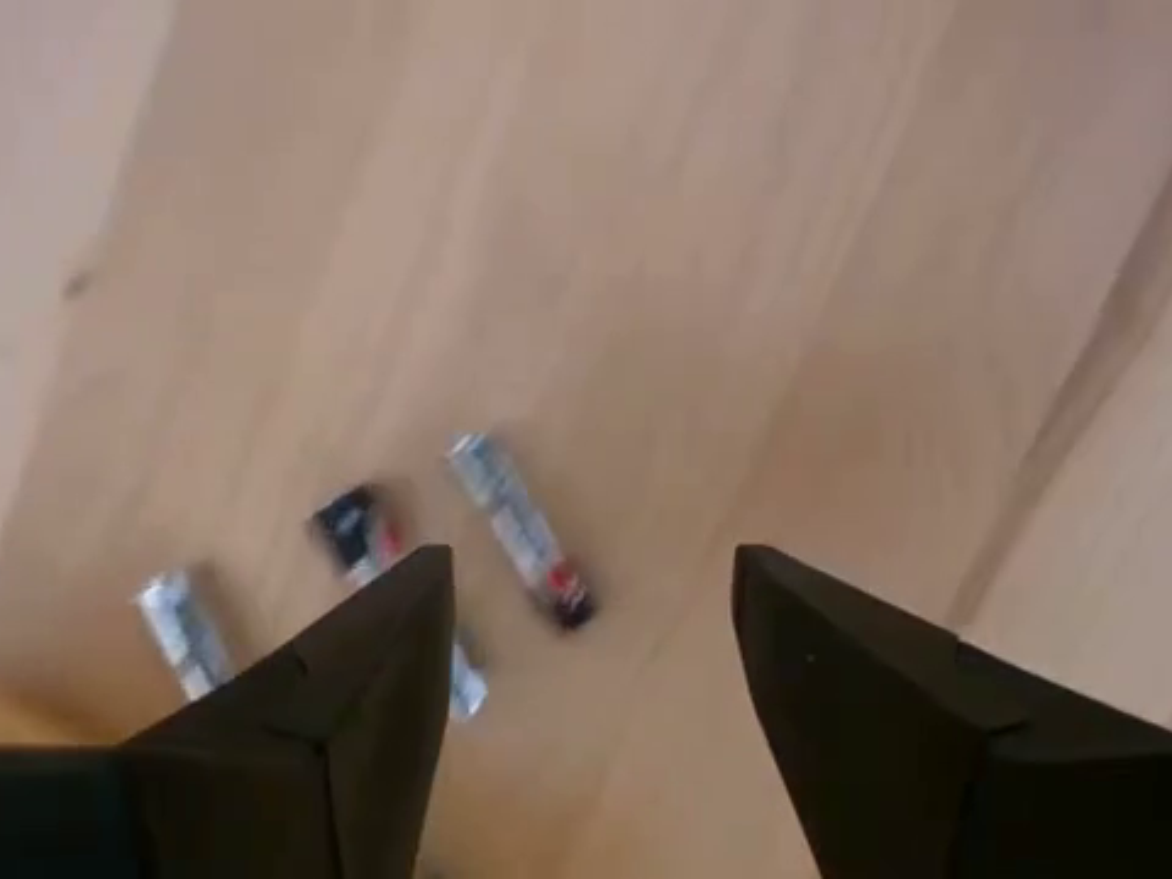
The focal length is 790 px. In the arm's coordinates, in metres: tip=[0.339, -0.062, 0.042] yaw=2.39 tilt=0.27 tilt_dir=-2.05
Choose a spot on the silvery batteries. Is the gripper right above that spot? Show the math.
Silvery batteries: pixel (516, 528)
Where the gripper would land: (604, 517)
Offset right in the picture: about -0.018 m
Offset up in the picture: about -0.002 m
Picture right, in the arm's axes = (cos(yaw), sin(yaw)) = (cos(2.39), sin(2.39)) = (-0.731, 0.683)
Picture up, in the arm's axes = (-sin(yaw), cos(yaw)) = (-0.683, -0.731)
Move = offset right * picture right + offset up * picture up = -0.018 * (-0.731, 0.683) + (-0.002) * (-0.683, -0.731) = (0.015, -0.011) m
New position = tip + move = (0.339, -0.062) + (0.015, -0.011) = (0.354, -0.073) m
Distance to move = sqrt(0.015^2 + (-0.011)^2) = 0.019 m
Lined up (within 0.02 m)? 0.019 < 0.02, so yes
